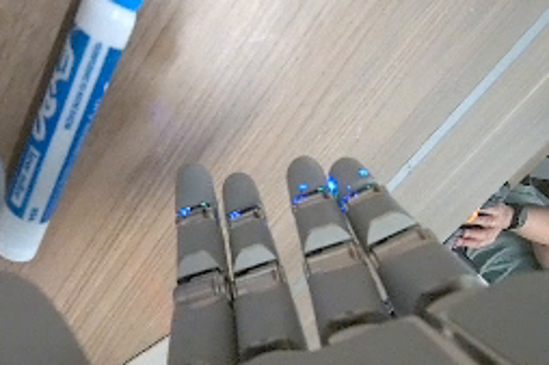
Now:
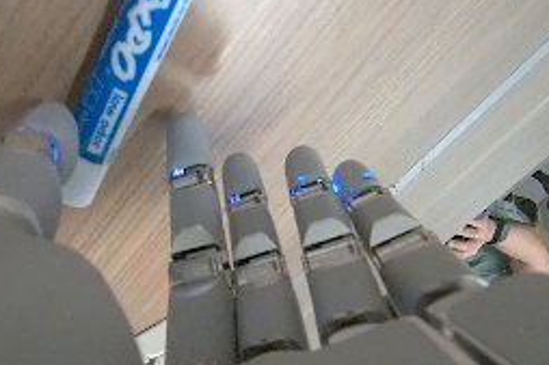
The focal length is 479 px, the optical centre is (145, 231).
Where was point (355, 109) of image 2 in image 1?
[335, 123]
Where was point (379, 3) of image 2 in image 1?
[343, 30]
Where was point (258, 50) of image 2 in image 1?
[232, 87]
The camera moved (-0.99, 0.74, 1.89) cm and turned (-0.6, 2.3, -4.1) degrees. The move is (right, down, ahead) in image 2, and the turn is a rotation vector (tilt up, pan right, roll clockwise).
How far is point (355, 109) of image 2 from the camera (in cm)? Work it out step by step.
Match in image 1: (335, 123)
Lens distortion: small, but non-square pixels can throw off triangulation
Estimated depth ≈ 23.5 cm
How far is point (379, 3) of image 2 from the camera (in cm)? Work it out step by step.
Match in image 1: (343, 30)
Lens distortion: small, but non-square pixels can throw off triangulation
Estimated depth ≈ 18.8 cm
